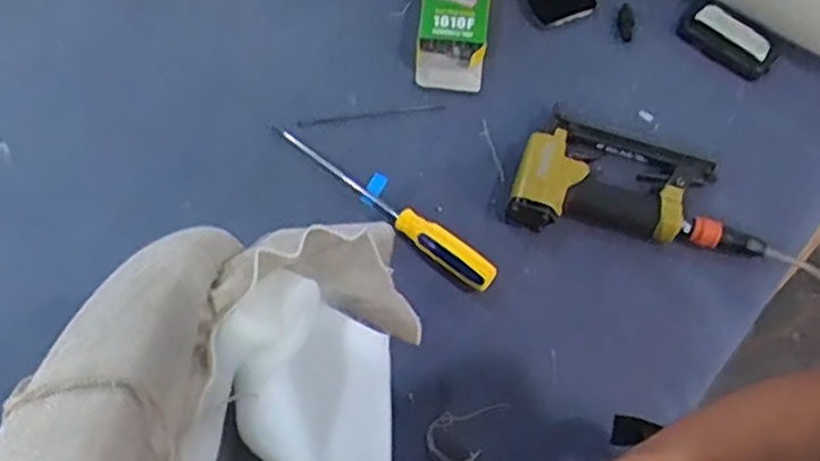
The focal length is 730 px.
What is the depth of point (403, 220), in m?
0.73
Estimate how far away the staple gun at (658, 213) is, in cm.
74.0
